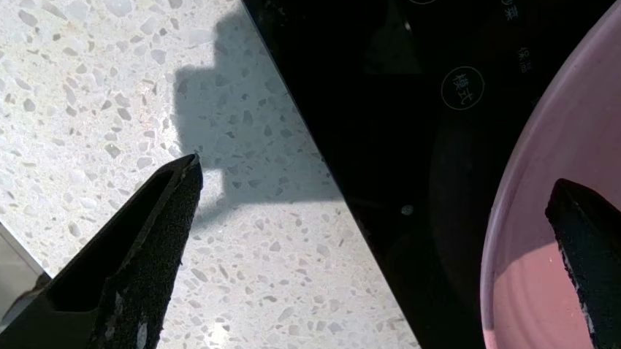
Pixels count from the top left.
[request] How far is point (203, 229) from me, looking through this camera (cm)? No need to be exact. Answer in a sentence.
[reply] In camera coordinates, point (203, 229) has a depth of 15 centimetres.
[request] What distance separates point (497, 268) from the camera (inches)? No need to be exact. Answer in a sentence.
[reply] Relative to the camera, point (497, 268) sits at a depth of 5 inches.
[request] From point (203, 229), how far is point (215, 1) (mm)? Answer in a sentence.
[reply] The segment joining point (203, 229) and point (215, 1) has a length of 69 millimetres.
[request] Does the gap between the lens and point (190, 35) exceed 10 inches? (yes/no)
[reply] no
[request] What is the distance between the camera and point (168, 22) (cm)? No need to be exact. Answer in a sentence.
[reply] The estimated depth of point (168, 22) from the camera is 13 centimetres.
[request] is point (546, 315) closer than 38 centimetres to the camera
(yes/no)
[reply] yes
